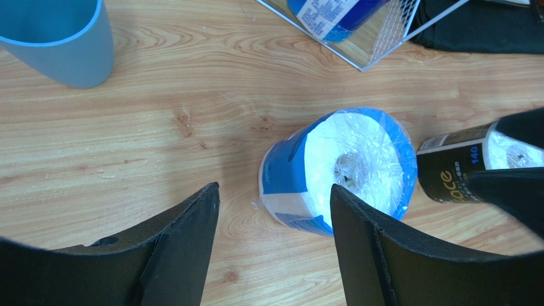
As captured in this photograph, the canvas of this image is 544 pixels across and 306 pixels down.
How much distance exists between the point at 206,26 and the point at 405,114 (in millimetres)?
296

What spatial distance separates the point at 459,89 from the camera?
1.479ft

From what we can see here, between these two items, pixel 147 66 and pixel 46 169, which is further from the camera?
pixel 147 66

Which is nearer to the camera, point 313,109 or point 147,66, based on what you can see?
point 147,66

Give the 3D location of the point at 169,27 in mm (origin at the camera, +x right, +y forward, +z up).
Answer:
(-118, 304, 142)

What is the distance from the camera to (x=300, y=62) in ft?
1.164

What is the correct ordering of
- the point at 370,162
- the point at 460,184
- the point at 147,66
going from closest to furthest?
the point at 370,162
the point at 147,66
the point at 460,184

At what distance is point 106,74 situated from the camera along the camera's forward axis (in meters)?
0.259

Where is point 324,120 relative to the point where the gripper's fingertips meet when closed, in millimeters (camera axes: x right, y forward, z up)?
(39, 68, 47)

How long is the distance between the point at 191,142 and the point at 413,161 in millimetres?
218

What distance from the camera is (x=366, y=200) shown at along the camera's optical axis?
0.224 m

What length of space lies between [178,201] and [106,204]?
65 mm

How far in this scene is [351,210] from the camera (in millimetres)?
107

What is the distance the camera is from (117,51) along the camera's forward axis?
282 mm

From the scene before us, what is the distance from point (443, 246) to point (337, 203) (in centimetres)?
6.0

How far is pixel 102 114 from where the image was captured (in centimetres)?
26.9

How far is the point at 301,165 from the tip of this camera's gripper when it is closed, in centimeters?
6.6

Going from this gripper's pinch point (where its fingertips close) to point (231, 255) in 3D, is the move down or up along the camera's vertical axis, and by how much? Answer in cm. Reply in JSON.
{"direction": "down", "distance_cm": 8.7}

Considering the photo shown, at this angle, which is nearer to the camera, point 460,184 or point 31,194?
point 31,194

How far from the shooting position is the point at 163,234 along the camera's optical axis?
0.078 m

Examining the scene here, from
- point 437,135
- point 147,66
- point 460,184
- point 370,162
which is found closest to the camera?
point 370,162

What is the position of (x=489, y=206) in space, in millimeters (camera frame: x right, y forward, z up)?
(341, 434, -81)

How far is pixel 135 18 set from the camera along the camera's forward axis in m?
0.293

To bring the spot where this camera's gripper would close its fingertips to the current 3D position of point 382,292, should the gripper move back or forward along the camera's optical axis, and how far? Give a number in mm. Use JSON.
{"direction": "back", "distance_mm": 72}

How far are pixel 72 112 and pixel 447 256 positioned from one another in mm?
314

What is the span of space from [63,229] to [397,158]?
301 millimetres

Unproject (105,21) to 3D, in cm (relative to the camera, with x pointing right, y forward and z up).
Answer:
(-12.6, 20.2, 9.9)
